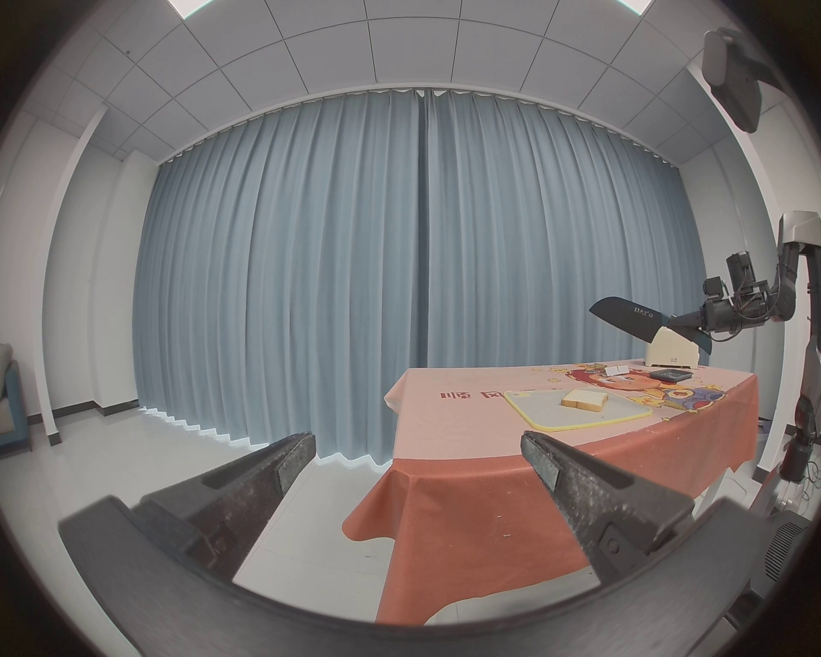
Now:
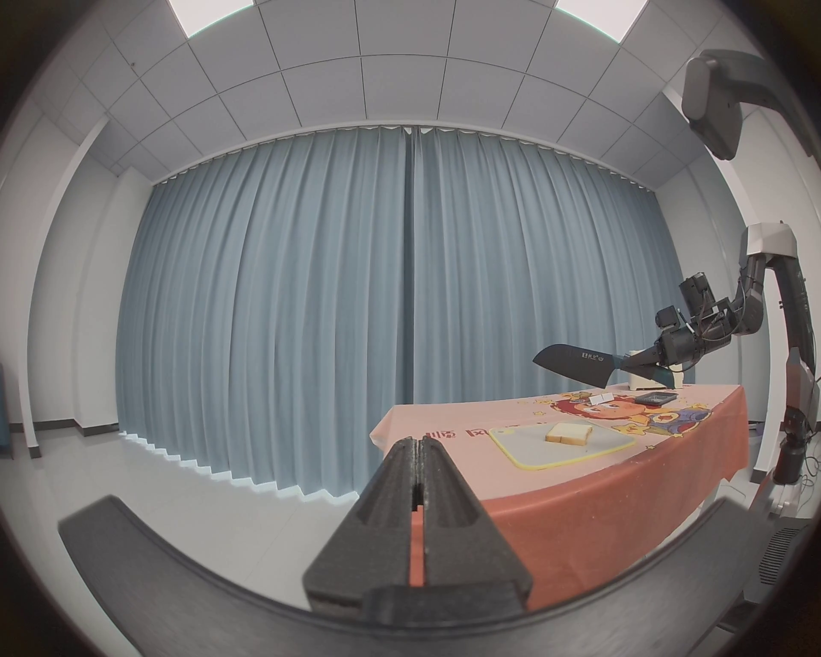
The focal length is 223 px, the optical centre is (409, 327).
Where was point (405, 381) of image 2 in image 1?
[419, 348]
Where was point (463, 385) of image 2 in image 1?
[477, 352]
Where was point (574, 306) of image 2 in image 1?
[592, 277]
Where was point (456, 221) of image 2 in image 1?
[472, 185]
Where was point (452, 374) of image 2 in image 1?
[466, 341]
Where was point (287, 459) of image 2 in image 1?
[303, 424]
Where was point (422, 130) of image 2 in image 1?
[436, 92]
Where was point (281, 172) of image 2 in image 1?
[289, 141]
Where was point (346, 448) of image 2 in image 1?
[361, 413]
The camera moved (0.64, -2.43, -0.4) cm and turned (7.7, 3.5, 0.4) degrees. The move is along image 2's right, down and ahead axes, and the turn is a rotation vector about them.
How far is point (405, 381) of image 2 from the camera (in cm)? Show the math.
Match in image 1: (419, 348)
Lens distortion: small
Corrected for the turn = (419, 348) rotated by (-7.7, -3.5, -0.4) degrees = (406, 379)
Parallax in y = 379 - 381 = -2 px, too small to triangulate
Depth ≈ 126.4 cm
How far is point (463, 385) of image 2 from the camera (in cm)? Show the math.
Match in image 1: (477, 352)
Lens distortion: small
Corrected for the turn = (477, 352) rotated by (-7.7, -3.5, -0.4) degrees = (464, 382)
Parallax in y = 382 - 385 = -3 px, too small to triangulate
Depth ≈ 132.2 cm
